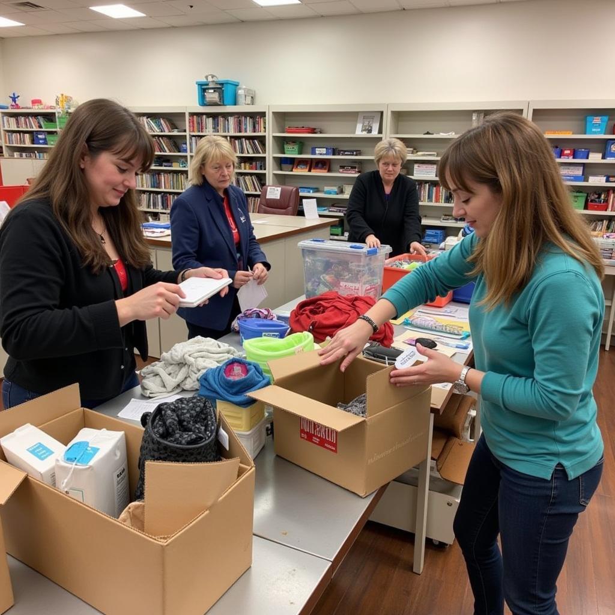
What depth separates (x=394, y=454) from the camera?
49.6 inches

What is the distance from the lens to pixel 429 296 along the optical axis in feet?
5.13

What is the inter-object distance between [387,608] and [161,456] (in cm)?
135

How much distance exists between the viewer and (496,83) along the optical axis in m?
5.55

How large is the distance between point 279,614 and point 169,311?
0.74 m

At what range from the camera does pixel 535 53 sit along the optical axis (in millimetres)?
5332

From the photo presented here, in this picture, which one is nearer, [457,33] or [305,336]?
[305,336]

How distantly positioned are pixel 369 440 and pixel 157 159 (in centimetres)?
708

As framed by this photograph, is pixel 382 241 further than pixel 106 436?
Yes

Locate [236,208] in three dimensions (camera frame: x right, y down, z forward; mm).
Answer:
(-379, -525, 2672)

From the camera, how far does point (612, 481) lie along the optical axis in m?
2.58

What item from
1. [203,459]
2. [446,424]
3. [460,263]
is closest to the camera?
[203,459]

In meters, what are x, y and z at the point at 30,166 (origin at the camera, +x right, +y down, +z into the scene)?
(-2.71, -1.38, 4.91)

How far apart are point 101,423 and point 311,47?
6287mm

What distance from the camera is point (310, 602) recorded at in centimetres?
89

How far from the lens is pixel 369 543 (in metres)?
2.12

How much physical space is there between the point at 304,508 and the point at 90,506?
0.51 meters

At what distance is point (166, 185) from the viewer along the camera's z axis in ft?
24.3

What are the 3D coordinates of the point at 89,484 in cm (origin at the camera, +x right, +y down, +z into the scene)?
(-38, 31, 87)

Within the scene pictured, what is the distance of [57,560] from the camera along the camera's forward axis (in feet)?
2.77

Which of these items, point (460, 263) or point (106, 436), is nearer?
point (106, 436)

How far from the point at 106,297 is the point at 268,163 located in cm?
549

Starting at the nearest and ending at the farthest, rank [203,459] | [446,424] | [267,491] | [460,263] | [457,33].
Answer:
[203,459] < [267,491] < [460,263] < [446,424] < [457,33]
